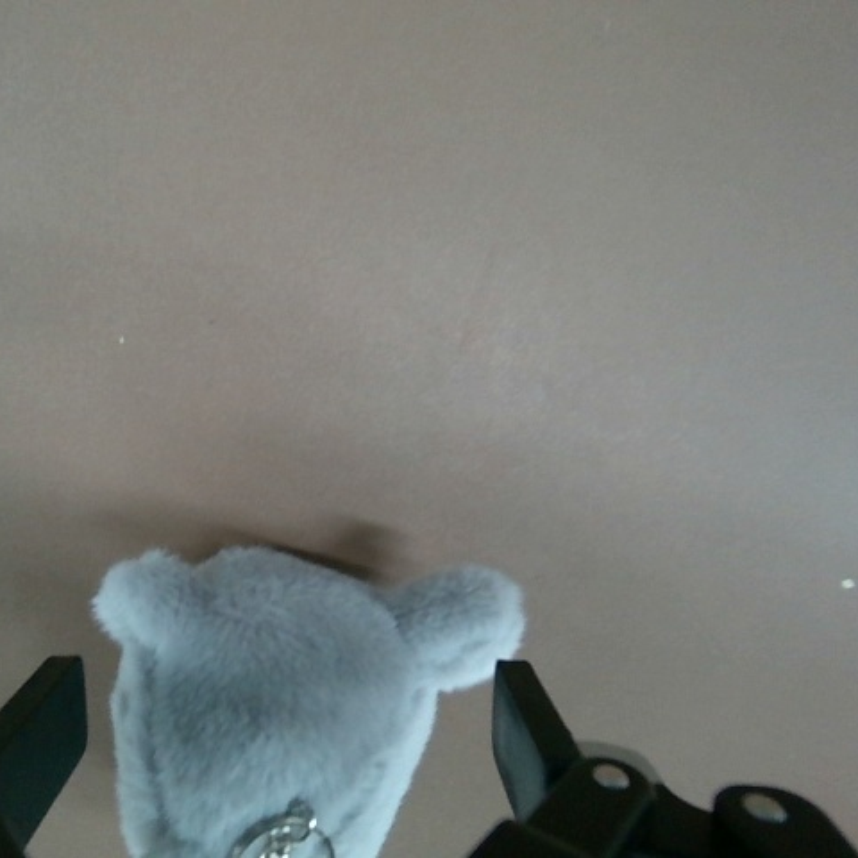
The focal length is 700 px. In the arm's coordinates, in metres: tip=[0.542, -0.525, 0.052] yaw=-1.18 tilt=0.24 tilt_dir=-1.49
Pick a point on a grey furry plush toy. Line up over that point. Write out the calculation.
Grey furry plush toy: pixel (277, 689)
Where the gripper would land: (289, 698)
Offset right in the picture ≈ -0.005 m
Offset up in the picture ≈ 0.010 m
Picture right, in the arm's axes = (cos(yaw), sin(yaw)) = (cos(-1.18), sin(-1.18)) = (0.381, -0.925)
Picture up, in the arm's axes = (-sin(yaw), cos(yaw)) = (0.925, 0.381)
Move = offset right * picture right + offset up * picture up = -0.005 * (0.381, -0.925) + 0.010 * (0.925, 0.381) = (0.007, 0.008) m
Target = tip + move = (0.542, -0.525) + (0.007, 0.008) = (0.549, -0.517) m
Distance to move = sqrt(0.007^2 + 0.008^2) = 0.011 m
Already lined up (within 0.02 m)? 0.011 < 0.02, so yes
